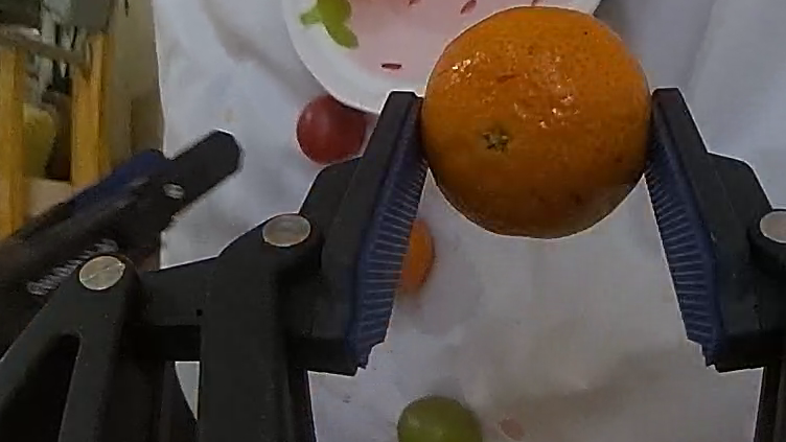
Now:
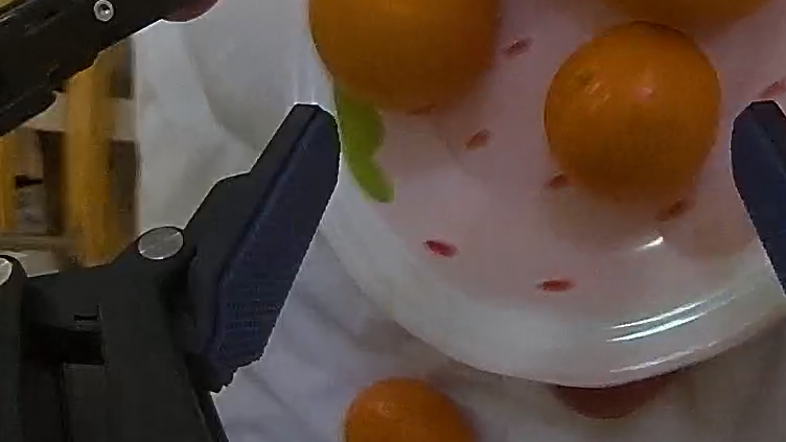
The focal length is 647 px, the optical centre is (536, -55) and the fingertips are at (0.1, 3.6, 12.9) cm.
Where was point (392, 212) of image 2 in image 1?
[359, 56]
